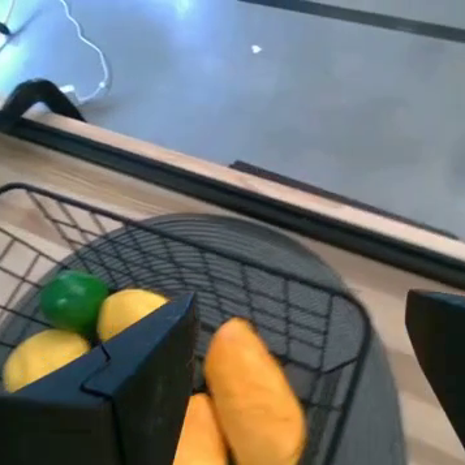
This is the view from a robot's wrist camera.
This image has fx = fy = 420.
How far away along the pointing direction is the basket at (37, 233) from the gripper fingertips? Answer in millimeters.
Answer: 315
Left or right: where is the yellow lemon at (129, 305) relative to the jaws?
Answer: left
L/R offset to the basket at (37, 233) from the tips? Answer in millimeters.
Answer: 250 left
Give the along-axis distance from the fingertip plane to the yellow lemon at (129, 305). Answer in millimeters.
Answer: 201
